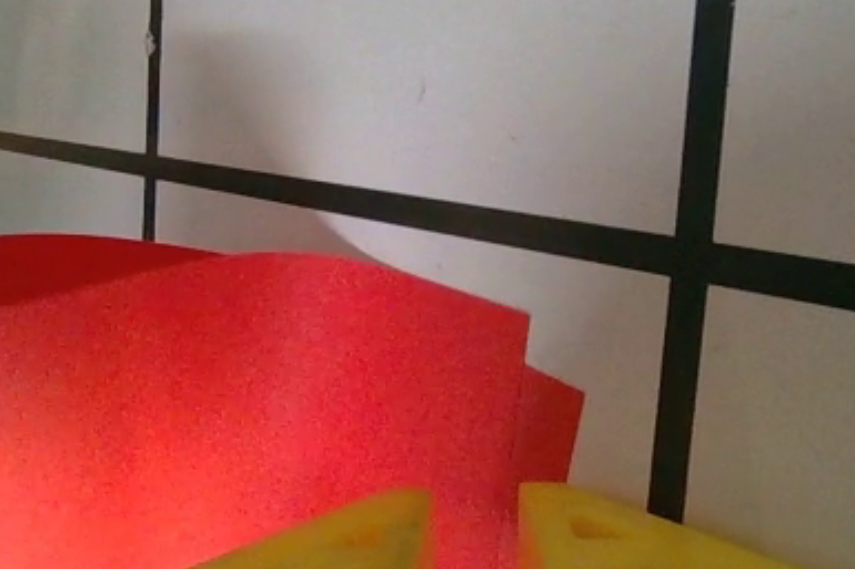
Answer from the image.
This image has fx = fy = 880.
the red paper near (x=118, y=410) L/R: left
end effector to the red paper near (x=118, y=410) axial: 0.02 metres
